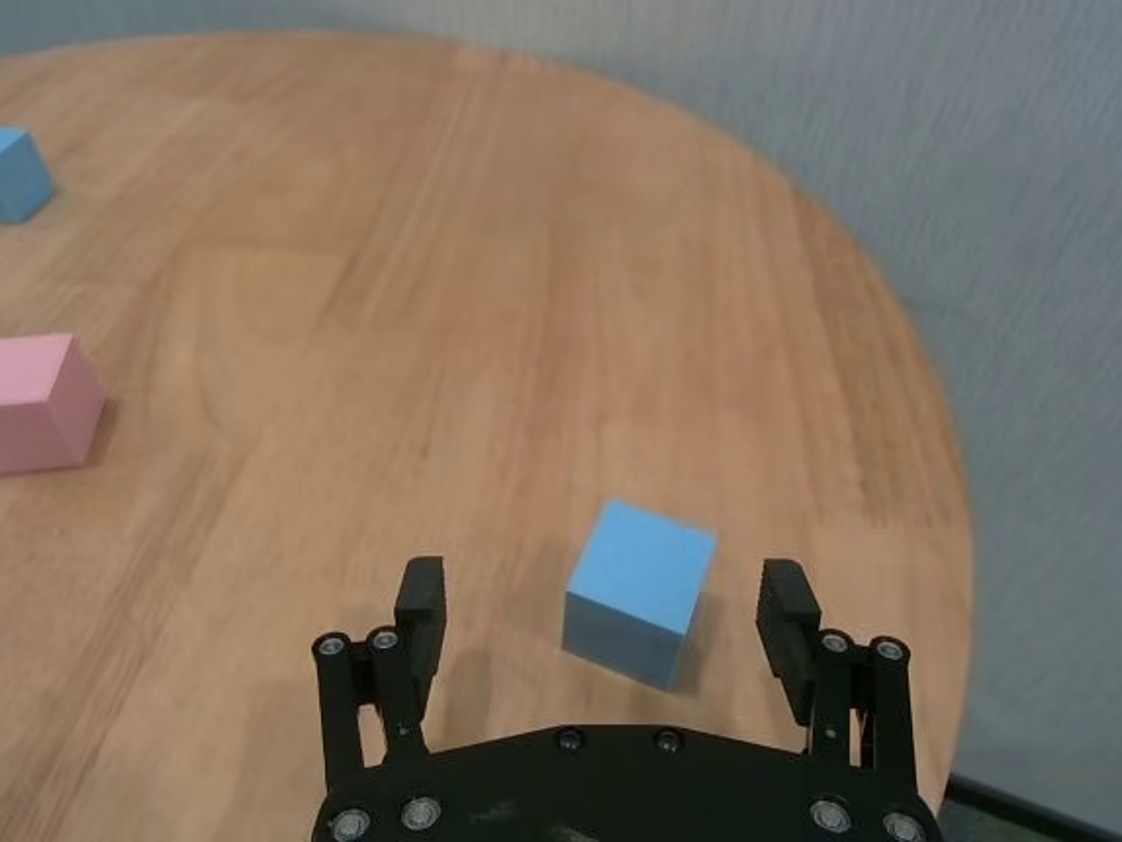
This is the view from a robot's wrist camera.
Side to side, the width of the blue cube at x=633, y=596 is about 29 mm.
The depth at the pink cube at x=24, y=400 is 220 mm.
